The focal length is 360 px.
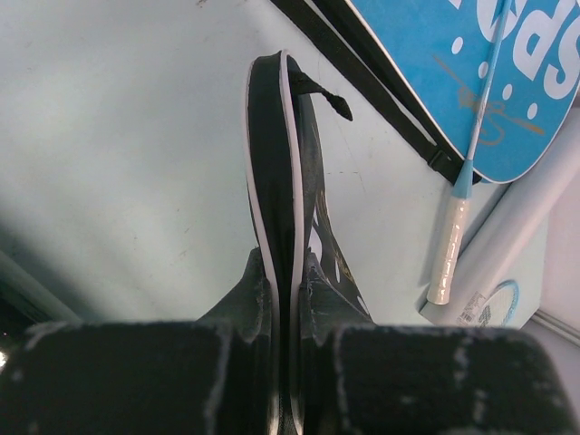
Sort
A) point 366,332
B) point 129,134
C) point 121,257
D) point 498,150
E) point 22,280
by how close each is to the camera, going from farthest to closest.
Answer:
1. point 498,150
2. point 121,257
3. point 129,134
4. point 22,280
5. point 366,332

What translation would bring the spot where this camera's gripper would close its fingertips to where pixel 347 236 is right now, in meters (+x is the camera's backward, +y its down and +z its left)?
(-0.243, 0.000, -0.062)

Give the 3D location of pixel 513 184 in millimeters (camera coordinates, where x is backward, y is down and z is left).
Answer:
(-541, -55, -339)

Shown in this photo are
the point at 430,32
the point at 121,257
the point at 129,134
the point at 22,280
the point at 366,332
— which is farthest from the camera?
the point at 430,32

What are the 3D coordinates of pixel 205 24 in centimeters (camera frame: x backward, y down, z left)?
(-23.4, -13.0, 5.8)

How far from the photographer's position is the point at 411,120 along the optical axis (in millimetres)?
372

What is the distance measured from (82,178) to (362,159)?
24.8 centimetres

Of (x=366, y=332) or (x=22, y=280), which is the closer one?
(x=366, y=332)

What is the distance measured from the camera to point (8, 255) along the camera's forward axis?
0.223 m

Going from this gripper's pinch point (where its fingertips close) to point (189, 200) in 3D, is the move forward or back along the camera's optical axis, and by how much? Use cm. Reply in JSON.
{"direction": "forward", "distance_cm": 12.7}

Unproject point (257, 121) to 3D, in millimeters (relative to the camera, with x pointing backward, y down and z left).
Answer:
(-138, -38, 14)

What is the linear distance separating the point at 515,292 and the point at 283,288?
2.616 feet

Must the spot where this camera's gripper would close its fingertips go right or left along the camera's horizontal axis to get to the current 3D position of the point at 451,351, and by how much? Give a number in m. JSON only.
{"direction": "right", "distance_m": 0.017}

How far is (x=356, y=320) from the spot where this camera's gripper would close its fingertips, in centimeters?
6.8

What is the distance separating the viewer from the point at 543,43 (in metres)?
0.433

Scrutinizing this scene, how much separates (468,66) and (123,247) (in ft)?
1.252

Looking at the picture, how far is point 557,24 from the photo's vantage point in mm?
430

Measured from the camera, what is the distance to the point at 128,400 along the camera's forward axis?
0.031 m

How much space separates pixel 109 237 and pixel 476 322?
0.507 m

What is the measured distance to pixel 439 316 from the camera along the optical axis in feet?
1.694

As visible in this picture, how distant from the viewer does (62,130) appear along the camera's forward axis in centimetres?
21.4

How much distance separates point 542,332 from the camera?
90.0 centimetres

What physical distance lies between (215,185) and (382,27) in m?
0.193

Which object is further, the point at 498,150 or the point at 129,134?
the point at 498,150

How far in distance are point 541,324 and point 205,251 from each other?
3.198 feet

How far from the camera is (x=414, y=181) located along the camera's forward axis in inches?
16.55

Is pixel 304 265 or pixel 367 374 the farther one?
pixel 304 265
